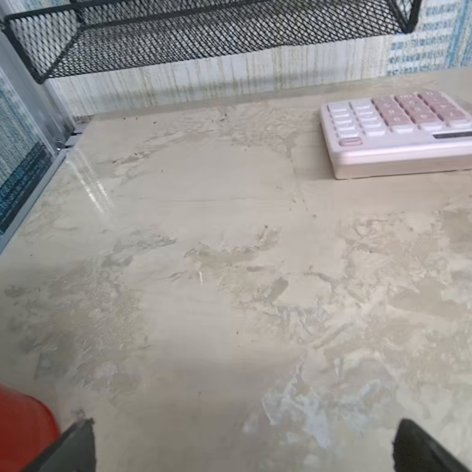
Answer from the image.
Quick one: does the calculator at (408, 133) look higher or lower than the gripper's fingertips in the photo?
higher
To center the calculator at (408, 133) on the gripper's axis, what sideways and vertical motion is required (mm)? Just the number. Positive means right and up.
128, 61
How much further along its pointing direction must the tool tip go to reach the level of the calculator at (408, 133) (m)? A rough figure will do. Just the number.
0.20
